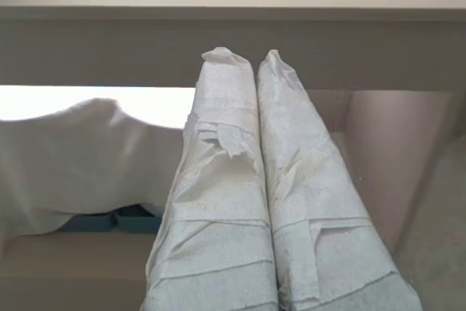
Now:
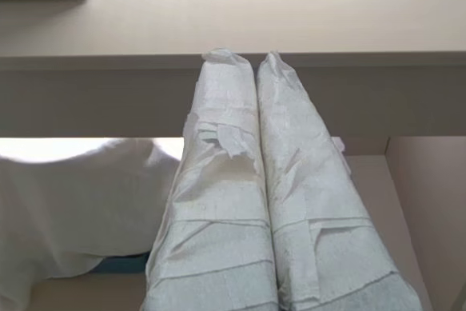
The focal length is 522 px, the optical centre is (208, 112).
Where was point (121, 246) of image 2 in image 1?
[88, 204]
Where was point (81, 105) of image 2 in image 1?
[42, 53]
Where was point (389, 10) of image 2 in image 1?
out of view
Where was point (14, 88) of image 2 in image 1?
out of view
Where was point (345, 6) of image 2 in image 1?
out of view
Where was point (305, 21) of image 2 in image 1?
out of view
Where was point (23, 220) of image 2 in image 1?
out of view
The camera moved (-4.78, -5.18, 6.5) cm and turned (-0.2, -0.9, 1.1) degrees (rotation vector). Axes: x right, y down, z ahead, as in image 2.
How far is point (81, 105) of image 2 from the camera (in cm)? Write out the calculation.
Same point in image 1: (42, 53)
Lens distortion: small
With the camera's turn undone = (42, 53) rotated by (0.2, 0.9, -1.1) degrees = (50, 55)
Disparity in y = 55 − 105 = -50 px
Pixels from centre = 55 − 112 = -57 px
Depth = (focal length × move down − pixels from centre × move ahead) ÷ disparity = (522 × (-5.18) − (-57) × 6.5) ÷ (-50) = (-2703.96 − (-370.5)) ÷ (-50) = -2333.46 ÷ (-50) = 46.7 cm
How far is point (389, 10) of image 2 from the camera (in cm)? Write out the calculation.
Same point in image 1: out of view, so can't triangulate
Depth ≈ 46.4 cm
